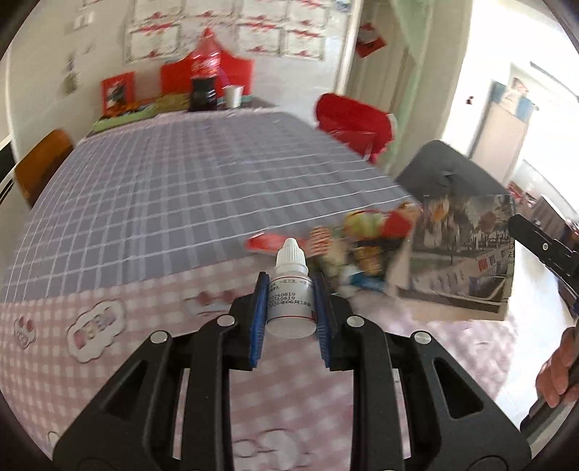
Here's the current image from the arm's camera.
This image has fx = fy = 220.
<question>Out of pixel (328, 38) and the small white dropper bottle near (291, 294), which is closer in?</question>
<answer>the small white dropper bottle near (291, 294)</answer>
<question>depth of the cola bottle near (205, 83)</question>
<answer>68.7cm</answer>
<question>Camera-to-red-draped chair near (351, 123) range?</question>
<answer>94.0cm</answer>
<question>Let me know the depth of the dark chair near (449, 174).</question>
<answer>65.1cm</answer>
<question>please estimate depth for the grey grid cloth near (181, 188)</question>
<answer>34.8cm</answer>
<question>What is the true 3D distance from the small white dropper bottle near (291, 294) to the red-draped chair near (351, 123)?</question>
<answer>101.7cm</answer>
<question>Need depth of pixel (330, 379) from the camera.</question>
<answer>16.5cm</answer>
